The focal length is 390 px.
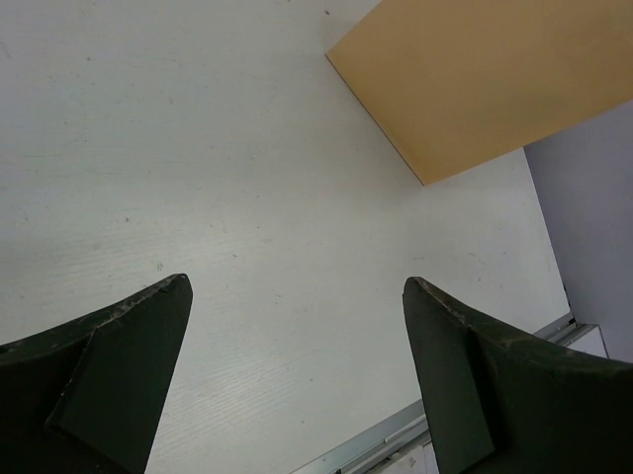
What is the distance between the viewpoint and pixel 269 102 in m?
0.407

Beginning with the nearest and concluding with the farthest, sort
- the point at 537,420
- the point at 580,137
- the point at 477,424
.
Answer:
the point at 537,420
the point at 477,424
the point at 580,137

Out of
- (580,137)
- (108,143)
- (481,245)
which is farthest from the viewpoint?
(580,137)

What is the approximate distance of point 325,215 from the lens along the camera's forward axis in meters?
0.417

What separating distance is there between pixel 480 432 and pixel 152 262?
28.3cm

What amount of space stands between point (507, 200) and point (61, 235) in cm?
60.9

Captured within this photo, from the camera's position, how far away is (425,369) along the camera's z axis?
121mm

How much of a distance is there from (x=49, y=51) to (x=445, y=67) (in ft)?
1.148

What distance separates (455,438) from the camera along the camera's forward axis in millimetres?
97

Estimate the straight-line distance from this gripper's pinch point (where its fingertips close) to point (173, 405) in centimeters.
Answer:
21.3

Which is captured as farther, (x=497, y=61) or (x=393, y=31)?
(x=393, y=31)

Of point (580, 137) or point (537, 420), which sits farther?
point (580, 137)

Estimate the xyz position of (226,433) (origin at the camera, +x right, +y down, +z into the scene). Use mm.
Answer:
(-68, 158, 318)

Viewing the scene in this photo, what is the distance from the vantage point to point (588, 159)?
648 mm

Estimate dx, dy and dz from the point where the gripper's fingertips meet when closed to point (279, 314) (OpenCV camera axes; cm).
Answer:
(-2.2, 5.2, 21.5)

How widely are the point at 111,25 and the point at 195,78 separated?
79 millimetres

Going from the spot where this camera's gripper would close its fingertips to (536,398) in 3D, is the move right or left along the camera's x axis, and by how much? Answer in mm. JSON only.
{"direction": "right", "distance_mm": 42}

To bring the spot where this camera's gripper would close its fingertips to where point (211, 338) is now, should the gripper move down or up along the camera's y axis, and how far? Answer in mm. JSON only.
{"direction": "down", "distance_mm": 65}

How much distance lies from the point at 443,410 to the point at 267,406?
26.6cm

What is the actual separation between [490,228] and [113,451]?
23.00 inches

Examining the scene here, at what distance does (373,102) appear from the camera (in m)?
0.464

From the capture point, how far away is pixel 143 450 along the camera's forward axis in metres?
0.111

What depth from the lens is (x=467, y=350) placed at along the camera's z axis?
3.49 inches

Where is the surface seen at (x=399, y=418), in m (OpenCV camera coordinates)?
(0.097, 0.192, 0.417)

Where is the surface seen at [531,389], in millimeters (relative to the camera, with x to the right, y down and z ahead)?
(37, 25, 63)

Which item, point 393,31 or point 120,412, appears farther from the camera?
point 393,31

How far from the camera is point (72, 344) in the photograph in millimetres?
81
